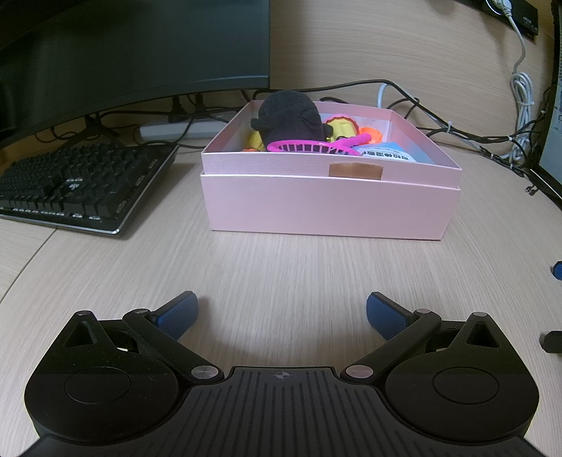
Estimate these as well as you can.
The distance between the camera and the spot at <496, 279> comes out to 17cm.
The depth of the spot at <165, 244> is 20cm.
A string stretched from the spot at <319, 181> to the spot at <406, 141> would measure 16cm.
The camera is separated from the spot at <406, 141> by 26cm.
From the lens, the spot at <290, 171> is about 18cm away.
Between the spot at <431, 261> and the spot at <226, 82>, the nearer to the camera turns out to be the spot at <431, 261>.
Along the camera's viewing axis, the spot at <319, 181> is 18cm out.
